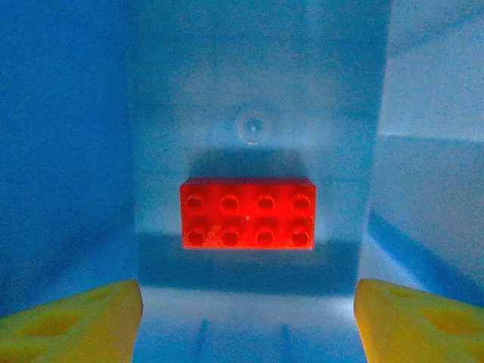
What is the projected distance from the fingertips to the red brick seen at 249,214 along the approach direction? Approximately 2.0 in.
